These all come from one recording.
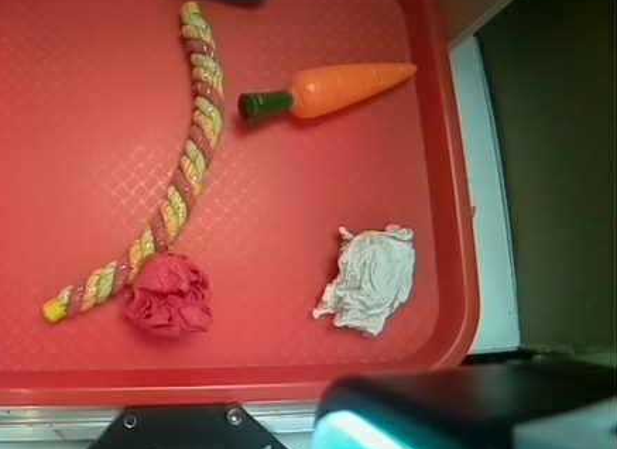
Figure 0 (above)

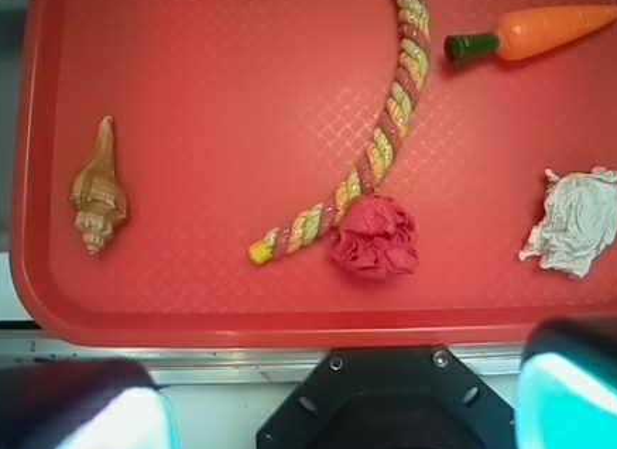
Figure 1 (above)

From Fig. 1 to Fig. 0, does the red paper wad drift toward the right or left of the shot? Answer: left
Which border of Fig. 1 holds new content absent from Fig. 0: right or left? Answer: left
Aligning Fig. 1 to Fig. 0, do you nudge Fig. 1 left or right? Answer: left
